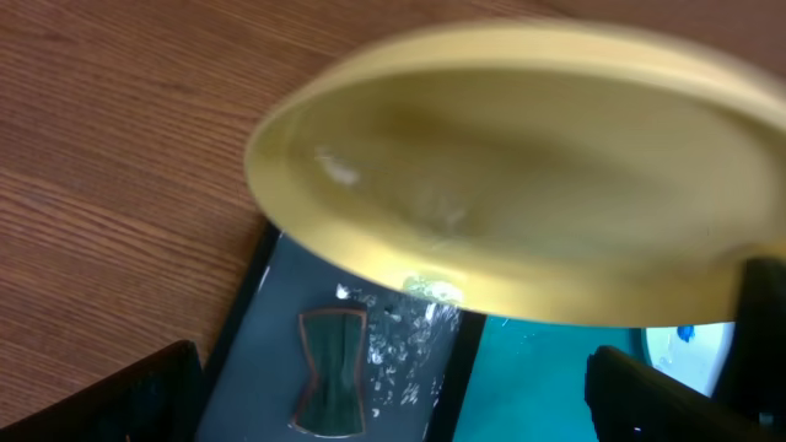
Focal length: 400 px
> to point at the sponge @ <332, 367> how must the gripper move in left right and up down
(in metres) Answer in JSON. Count right and down as positive.
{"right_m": -0.051, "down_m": 0.173}
> Along the direction of approach, how far does the sponge @ <332, 367> lie ahead of the tips in metres? Answer in JSON.
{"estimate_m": 0.164}
